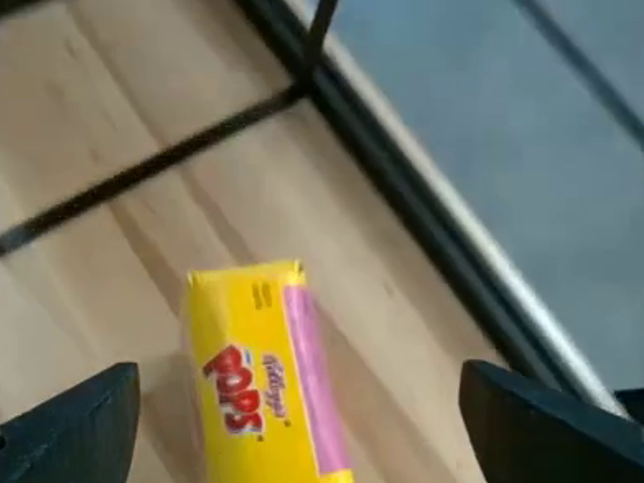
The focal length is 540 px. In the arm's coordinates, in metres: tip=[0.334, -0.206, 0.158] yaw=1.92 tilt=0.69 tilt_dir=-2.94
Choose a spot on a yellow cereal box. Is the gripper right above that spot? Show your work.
Yellow cereal box: at (275, 462)
Where the gripper would land: (276, 406)
Error right in the image ≈ 0.000 m
Error up in the image ≈ -0.015 m
Image right, in the arm's axes = (cos(yaw), sin(yaw)) = (cos(1.92), sin(1.92)) = (-0.342, 0.940)
Image up, in the arm's axes = (-sin(yaw), cos(yaw)) = (-0.940, -0.342)
Move = error right × image right + error up × image up = 0.000 × (-0.342, 0.940) + (-0.015) × (-0.940, -0.342) = (0.014, 0.005) m
Target = tip + move = (0.334, -0.206) + (0.014, 0.005) = (0.348, -0.201) m
Length of the move = √(0.014² + 0.005²) = 0.015 m
Lined up (within 0.02 m)? 0.015 < 0.02, so yes
